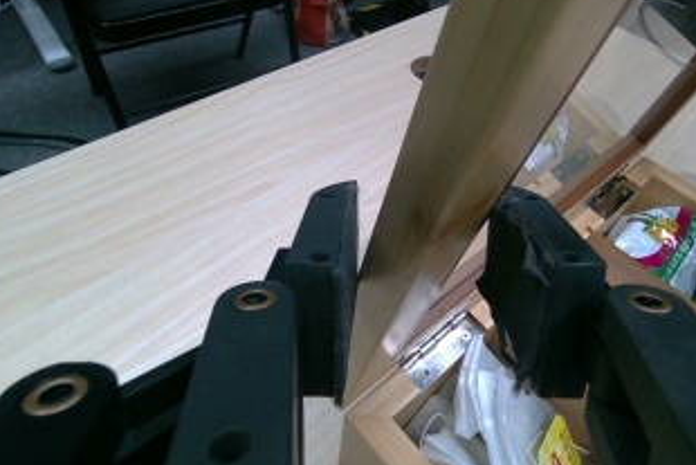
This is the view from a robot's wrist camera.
- How far into the scene is the hinge at pixel x=432, y=356, counting from the camera? Report lengths in m. No need to be exact.
- about 0.19 metres
